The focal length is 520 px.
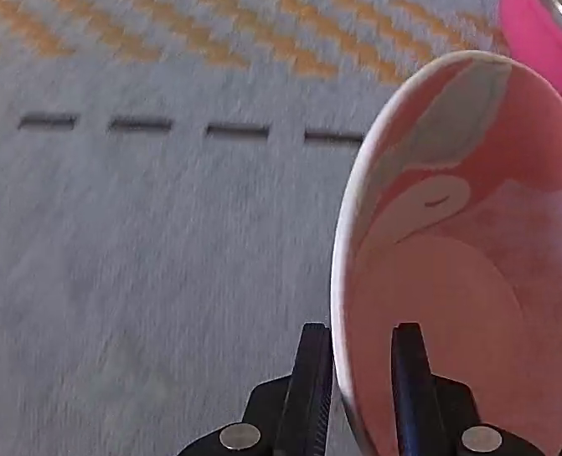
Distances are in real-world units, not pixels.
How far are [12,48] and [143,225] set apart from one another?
110 mm

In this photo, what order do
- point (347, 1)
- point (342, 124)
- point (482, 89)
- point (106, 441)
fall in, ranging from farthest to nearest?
point (347, 1), point (342, 124), point (106, 441), point (482, 89)

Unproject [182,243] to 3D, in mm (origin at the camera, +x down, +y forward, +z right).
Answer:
(6, 190, -37)

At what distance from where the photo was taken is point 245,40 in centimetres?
22.7

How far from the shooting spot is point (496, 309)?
179mm

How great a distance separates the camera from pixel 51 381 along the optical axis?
0.540 feet

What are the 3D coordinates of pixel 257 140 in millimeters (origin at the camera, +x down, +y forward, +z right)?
(-36, 210, -10)

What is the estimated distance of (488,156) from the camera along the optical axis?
15.5 cm

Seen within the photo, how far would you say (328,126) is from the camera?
21.8cm

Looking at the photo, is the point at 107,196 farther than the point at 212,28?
No

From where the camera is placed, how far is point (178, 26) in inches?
8.82

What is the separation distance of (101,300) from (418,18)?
0.208 meters

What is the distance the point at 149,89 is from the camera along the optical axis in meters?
0.210

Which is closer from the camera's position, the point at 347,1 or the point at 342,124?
the point at 342,124

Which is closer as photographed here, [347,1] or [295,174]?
[295,174]

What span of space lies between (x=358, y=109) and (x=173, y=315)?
4.71 inches

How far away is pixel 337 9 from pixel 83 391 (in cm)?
20.9

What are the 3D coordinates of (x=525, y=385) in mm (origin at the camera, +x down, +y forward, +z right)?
(60, 171, 90)

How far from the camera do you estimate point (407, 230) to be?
0.170 meters

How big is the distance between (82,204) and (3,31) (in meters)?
0.103

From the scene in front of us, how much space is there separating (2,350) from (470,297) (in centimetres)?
17.2

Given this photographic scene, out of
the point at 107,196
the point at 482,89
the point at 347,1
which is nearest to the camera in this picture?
the point at 482,89

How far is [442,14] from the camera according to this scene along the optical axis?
0.845ft
